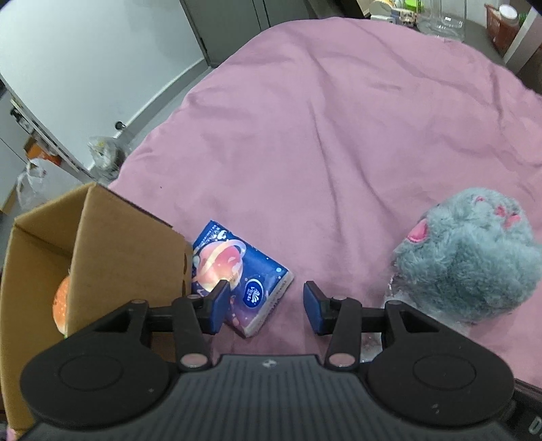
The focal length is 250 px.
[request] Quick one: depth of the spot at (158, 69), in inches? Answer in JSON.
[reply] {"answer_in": 40.5}
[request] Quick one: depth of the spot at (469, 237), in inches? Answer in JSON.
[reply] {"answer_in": 3.6}
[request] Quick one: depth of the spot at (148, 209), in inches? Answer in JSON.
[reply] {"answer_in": 8.7}
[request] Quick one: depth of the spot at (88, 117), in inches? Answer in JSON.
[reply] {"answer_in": 33.3}
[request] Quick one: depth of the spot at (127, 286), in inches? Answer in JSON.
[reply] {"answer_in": 4.3}
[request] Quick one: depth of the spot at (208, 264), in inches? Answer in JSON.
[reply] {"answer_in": 6.5}
